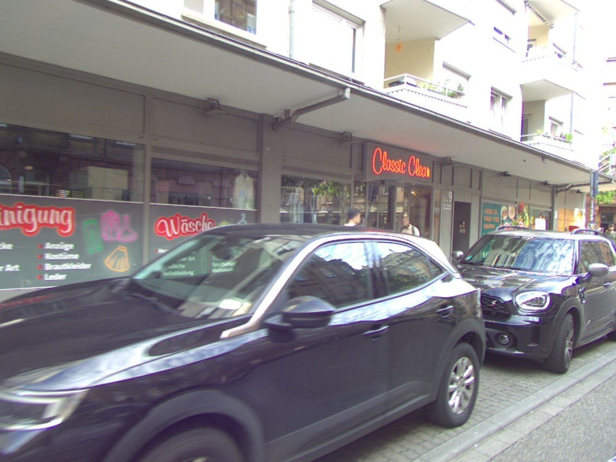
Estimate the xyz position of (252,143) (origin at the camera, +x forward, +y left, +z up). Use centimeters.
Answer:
(864, 109, 161)

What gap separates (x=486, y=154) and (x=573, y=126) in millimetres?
8817

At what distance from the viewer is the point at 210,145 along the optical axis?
7916 millimetres

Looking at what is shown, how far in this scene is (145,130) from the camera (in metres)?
7.07

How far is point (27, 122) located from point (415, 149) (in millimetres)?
9530

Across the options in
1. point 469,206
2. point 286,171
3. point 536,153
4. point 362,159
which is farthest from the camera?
point 469,206

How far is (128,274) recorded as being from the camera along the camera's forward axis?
10.2ft

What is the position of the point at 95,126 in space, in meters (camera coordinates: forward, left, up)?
(6.48, 3.19, 1.51)

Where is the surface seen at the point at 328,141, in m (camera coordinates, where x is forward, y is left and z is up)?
(10.17, -0.42, 1.92)

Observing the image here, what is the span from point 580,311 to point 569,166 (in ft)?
41.6

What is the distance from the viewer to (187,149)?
7.64m

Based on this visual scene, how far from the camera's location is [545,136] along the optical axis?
627 inches

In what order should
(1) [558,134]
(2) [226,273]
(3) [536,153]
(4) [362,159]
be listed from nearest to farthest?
1. (2) [226,273]
2. (4) [362,159]
3. (3) [536,153]
4. (1) [558,134]

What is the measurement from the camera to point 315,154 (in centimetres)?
988

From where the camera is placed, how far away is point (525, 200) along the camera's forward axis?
58.7 ft

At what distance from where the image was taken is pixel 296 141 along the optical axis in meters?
9.46

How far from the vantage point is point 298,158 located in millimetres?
9479

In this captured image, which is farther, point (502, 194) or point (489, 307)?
point (502, 194)

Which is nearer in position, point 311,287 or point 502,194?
point 311,287

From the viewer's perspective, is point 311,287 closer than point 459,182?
Yes

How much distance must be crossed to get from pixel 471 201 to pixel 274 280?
41.7 ft

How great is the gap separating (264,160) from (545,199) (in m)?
14.8

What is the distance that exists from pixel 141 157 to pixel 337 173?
15.3 ft
